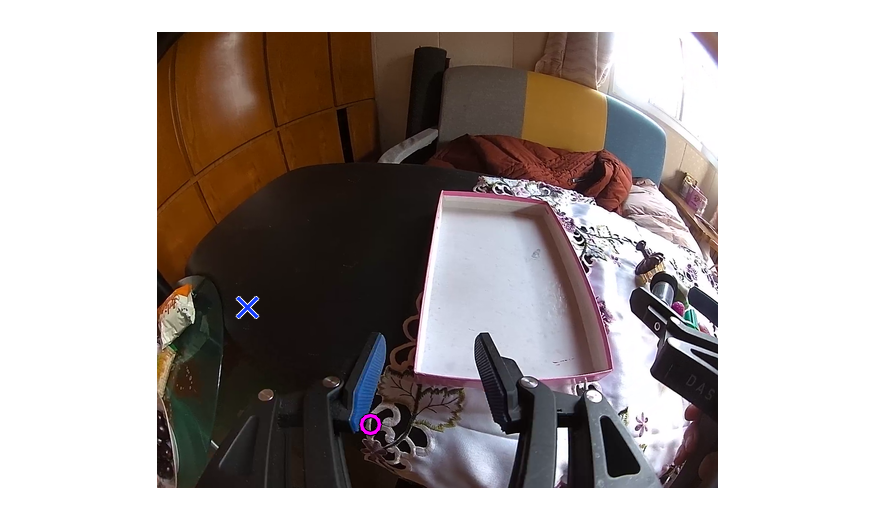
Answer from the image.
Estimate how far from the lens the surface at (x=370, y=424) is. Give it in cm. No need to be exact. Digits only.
15

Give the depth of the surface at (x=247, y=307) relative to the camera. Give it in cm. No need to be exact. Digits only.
24

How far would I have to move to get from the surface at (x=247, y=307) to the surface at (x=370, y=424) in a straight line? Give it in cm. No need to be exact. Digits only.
24

